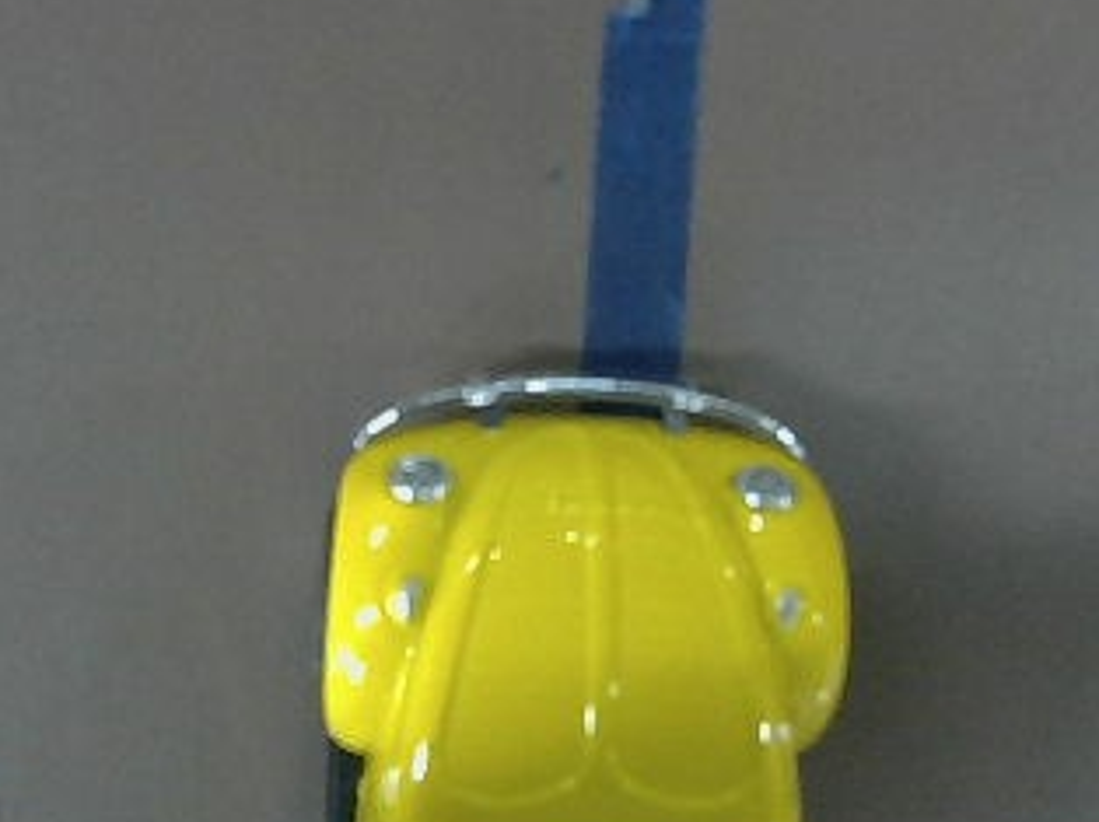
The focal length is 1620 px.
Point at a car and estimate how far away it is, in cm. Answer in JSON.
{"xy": [586, 592], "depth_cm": 13.9}
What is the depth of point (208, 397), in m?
0.160
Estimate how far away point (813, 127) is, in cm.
16.0
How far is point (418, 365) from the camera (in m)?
0.161
